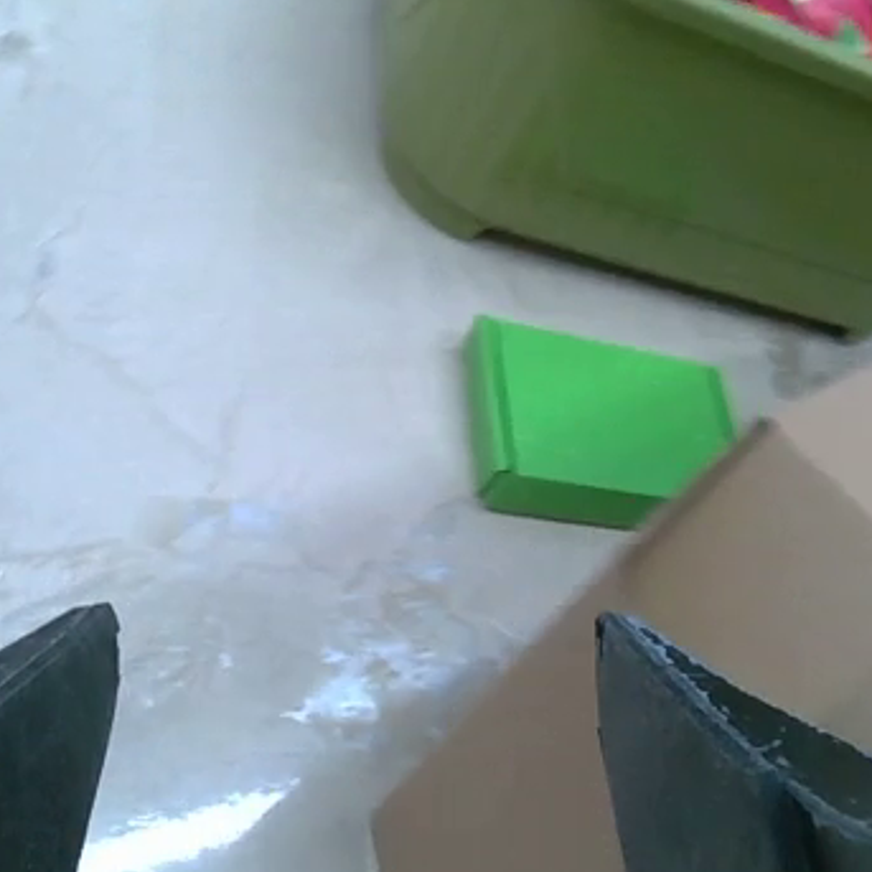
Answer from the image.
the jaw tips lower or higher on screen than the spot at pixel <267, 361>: Lower
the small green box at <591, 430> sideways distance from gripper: Right by 8.9 centimeters
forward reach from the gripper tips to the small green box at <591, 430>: 21.7 centimeters
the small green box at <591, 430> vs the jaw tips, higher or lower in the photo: Higher
